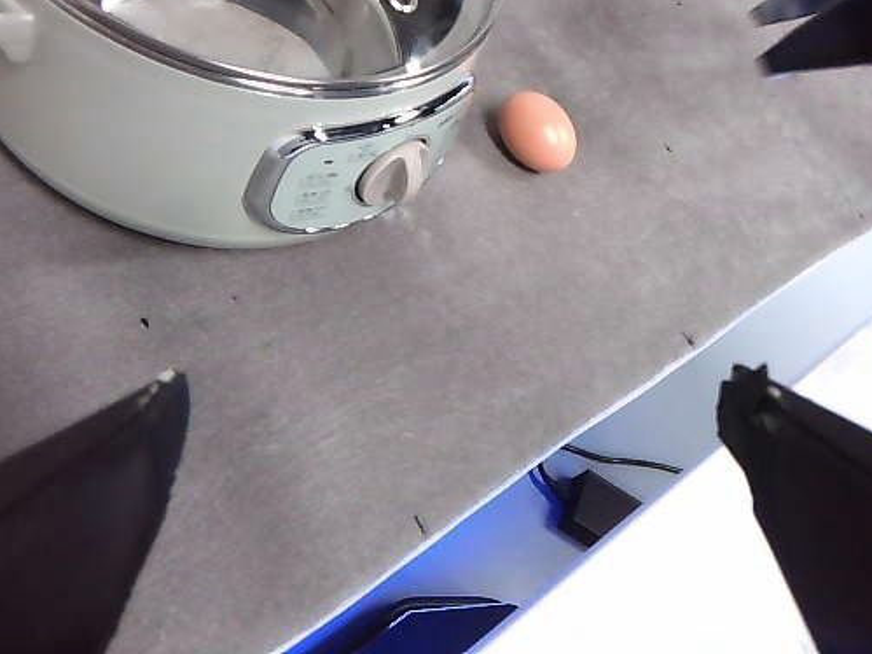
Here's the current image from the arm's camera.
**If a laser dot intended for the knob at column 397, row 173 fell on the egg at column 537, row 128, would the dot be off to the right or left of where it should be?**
Right

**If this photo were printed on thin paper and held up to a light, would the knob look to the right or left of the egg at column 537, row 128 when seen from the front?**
Left

